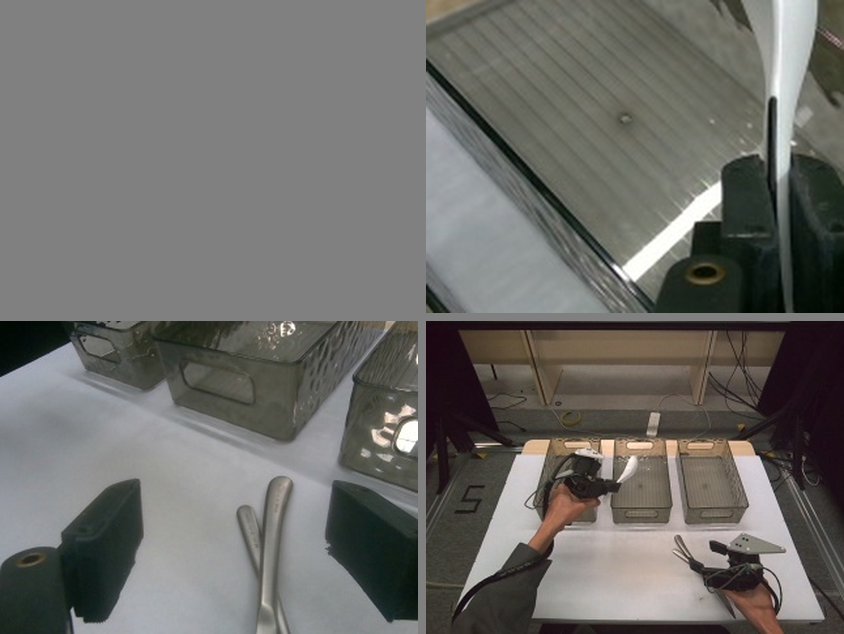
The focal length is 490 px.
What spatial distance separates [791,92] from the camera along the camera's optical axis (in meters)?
0.08

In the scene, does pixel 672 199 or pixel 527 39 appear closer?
pixel 672 199

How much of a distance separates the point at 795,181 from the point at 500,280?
192 millimetres

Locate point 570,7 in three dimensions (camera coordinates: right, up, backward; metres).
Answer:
(-0.040, 0.097, -0.333)

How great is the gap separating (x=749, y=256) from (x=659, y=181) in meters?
0.20

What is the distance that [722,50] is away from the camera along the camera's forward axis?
1.012 feet

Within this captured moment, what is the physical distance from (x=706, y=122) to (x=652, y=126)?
32 millimetres

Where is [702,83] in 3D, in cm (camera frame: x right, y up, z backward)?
(4.3, 4.6, -30.3)

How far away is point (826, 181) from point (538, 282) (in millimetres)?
187

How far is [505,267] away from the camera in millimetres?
245

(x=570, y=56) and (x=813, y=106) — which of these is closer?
(x=813, y=106)

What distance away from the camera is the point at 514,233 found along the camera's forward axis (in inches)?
10.00

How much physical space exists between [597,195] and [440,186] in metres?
0.08

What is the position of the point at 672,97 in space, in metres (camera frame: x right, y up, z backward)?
(0.024, 0.036, -0.297)

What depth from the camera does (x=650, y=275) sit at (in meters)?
0.24

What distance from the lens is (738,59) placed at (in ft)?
0.99

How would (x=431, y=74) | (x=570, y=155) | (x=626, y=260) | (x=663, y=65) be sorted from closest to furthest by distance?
1. (x=431, y=74)
2. (x=626, y=260)
3. (x=570, y=155)
4. (x=663, y=65)

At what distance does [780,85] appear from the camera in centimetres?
8.0

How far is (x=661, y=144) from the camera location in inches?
11.02

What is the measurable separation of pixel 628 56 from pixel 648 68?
0.59 inches

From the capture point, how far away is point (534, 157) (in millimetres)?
274

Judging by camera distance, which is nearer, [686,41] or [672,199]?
[672,199]

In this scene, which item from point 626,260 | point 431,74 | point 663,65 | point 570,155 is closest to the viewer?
point 431,74
